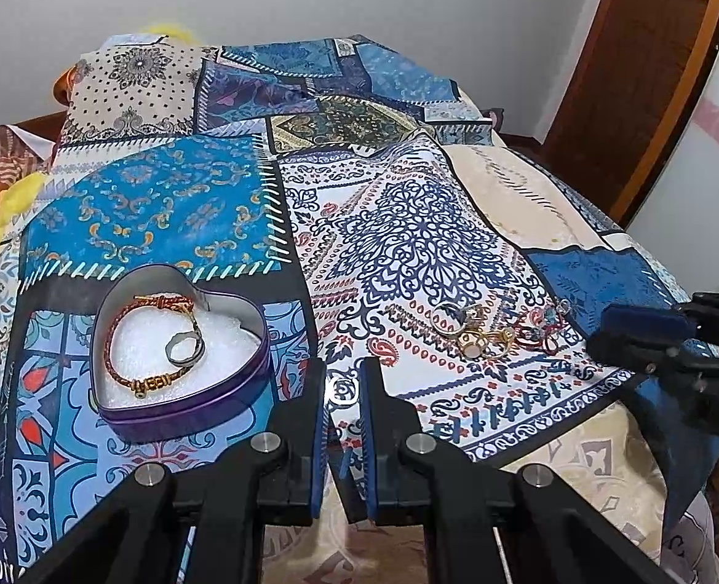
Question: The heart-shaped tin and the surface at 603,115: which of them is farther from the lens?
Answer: surface at 603,115

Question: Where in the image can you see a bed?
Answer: 559,199

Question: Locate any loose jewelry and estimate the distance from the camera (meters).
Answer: 486,334, 0.208 meters

